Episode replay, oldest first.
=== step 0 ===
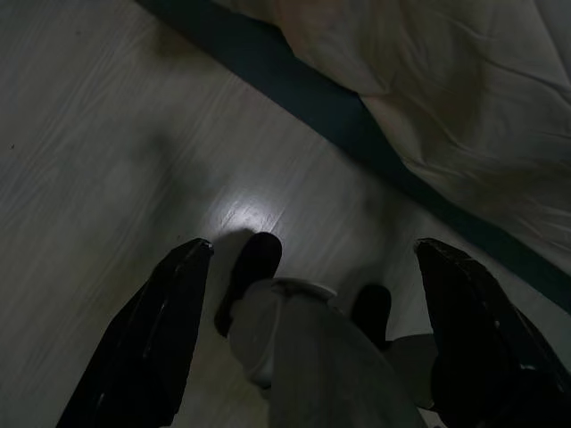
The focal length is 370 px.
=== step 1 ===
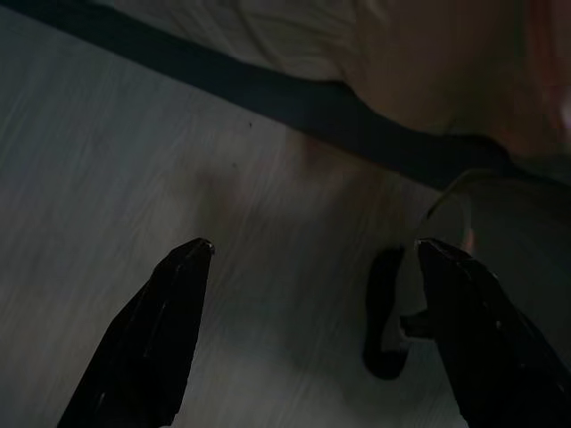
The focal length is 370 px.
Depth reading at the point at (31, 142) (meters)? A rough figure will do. 0.59m
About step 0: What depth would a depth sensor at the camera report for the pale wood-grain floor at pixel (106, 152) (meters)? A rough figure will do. 0.55m
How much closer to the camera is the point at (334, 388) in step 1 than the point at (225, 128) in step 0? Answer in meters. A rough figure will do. 0.08m
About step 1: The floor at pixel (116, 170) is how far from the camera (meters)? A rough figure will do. 0.58m
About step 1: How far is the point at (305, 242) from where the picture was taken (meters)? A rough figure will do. 0.53m
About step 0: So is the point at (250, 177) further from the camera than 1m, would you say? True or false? false
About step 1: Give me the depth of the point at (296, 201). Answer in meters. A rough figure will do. 0.54m
